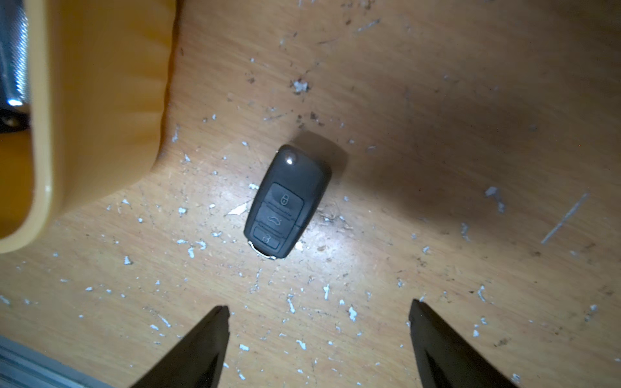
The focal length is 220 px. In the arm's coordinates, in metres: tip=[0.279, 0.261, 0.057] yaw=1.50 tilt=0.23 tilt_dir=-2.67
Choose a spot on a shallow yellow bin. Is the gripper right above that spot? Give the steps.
Shallow yellow bin: at (100, 100)
Spot straight below the gripper: (324, 253)
Offset right in the picture ≈ -0.080 m
Offset up in the picture ≈ 0.084 m
Picture right, in the arm's axes = (cos(yaw), sin(yaw)) = (cos(1.50), sin(1.50)) = (0.071, 0.997)
Picture up, in the arm's axes = (-sin(yaw), cos(yaw)) = (-0.997, 0.071)
Move = offset right * picture right + offset up * picture up = -0.080 * (0.071, 0.997) + 0.084 * (-0.997, 0.071) = (-0.089, -0.074) m
Target = tip + move = (0.279, 0.261) + (-0.089, -0.074) = (0.190, 0.187) m
Distance to move = sqrt((-0.089)^2 + (-0.074)^2) = 0.116 m
Lined up (within 0.02 m)? 0.116 >= 0.02, so no
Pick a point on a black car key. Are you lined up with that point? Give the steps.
Black car key: at (287, 202)
Spot straight below the gripper: (324, 253)
Offset right in the picture ≈ -0.019 m
Offset up in the picture ≈ 0.039 m
Picture right, in the arm's axes = (cos(yaw), sin(yaw)) = (cos(1.50), sin(1.50)) = (0.071, 0.997)
Picture up, in the arm's axes = (-sin(yaw), cos(yaw)) = (-0.997, 0.071)
Move = offset right * picture right + offset up * picture up = -0.019 * (0.071, 0.997) + 0.039 * (-0.997, 0.071) = (-0.040, -0.016) m
Target = tip + move = (0.279, 0.261) + (-0.040, -0.016) = (0.239, 0.245) m
Distance to move = sqrt((-0.040)^2 + (-0.016)^2) = 0.043 m
Lined up (within 0.02 m)? 0.043 >= 0.02, so no
